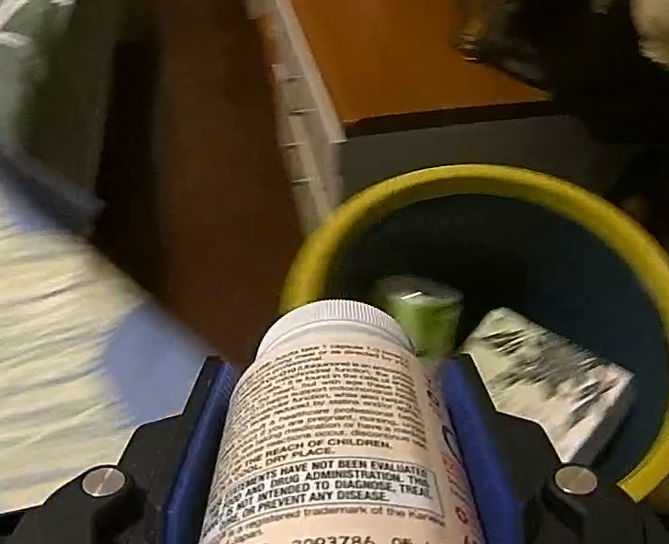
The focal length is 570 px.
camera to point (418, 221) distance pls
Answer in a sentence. Point (418, 221) has a depth from the camera of 36.2 cm.
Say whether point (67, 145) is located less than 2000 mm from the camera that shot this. Yes
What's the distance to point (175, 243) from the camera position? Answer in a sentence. The range from the camera to point (175, 243) is 132.0 cm.
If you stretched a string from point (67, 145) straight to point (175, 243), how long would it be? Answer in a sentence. As the crow flies, point (67, 145) to point (175, 243) is 44.1 cm.
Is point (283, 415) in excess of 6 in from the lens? No
